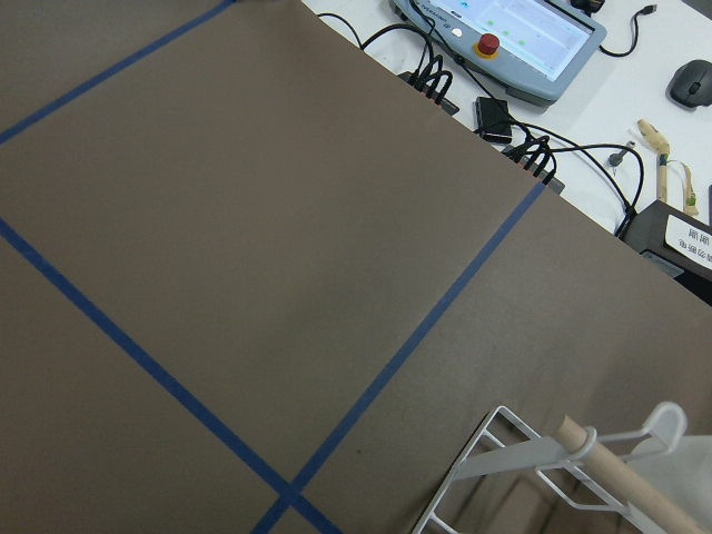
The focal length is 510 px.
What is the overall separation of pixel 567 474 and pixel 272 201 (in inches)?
13.65

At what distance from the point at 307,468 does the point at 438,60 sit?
510mm

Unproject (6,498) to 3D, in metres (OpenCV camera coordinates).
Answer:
(-0.236, 0.157, 0.343)

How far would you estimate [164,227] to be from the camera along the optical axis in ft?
1.48

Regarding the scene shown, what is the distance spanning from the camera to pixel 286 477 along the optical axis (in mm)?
382

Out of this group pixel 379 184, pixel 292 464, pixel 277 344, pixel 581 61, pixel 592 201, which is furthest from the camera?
pixel 581 61

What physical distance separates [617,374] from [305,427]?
0.953 ft

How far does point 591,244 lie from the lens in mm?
533

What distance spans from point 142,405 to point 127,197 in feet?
0.61

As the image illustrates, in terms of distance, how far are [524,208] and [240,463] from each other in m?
0.37

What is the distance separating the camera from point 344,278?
0.46 metres

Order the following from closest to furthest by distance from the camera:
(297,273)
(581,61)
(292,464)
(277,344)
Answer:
(292,464)
(277,344)
(297,273)
(581,61)

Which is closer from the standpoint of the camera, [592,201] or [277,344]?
[277,344]

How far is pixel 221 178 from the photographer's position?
0.48m

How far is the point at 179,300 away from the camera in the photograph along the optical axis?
425 millimetres

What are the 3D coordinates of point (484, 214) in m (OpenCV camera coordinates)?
(0.129, -0.052, 0.523)

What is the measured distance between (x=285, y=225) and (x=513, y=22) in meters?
0.55

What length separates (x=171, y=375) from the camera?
15.69 inches

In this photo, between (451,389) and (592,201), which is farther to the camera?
(592,201)

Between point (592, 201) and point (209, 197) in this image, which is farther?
point (592, 201)

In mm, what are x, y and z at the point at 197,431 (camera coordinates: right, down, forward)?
(-120, 124, 385)

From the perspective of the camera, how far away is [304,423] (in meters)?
0.40

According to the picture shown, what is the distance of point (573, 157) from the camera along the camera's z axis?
0.72 metres
